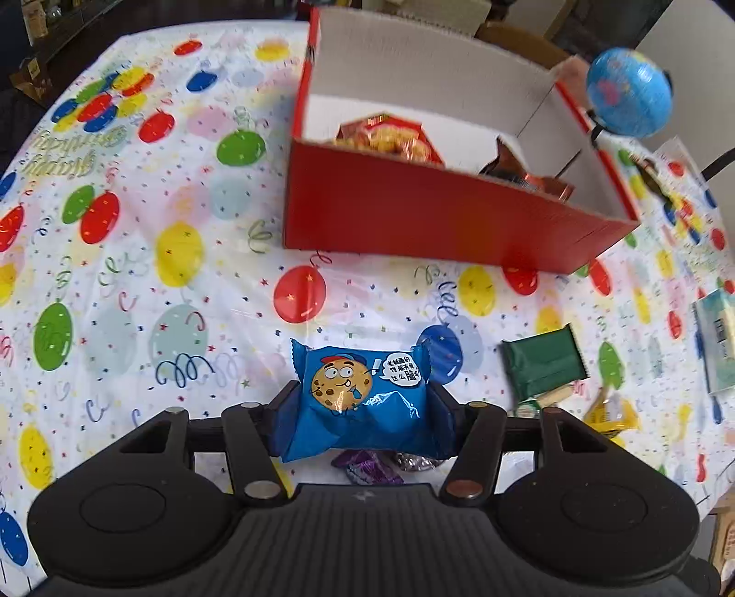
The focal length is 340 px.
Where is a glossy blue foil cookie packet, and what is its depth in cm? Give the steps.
Pixel: (361, 398)
Opposite edges: (367, 449), (370, 350)
Size in the image = sqrt((370 - 367)^2 + (449 - 350)^2) = 99 px
Actual size: about 4.1 cm
Distance = focal length * actual size / size in the image = 340 * 4.1 / 99 = 14.1 cm
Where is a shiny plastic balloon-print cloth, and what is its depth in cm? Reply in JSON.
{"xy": [151, 289], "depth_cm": 20.8}
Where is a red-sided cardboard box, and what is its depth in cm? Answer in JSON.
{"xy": [471, 92], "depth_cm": 31.3}
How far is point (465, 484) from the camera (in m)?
0.06
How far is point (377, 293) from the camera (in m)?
0.25
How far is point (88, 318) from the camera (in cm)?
18.8
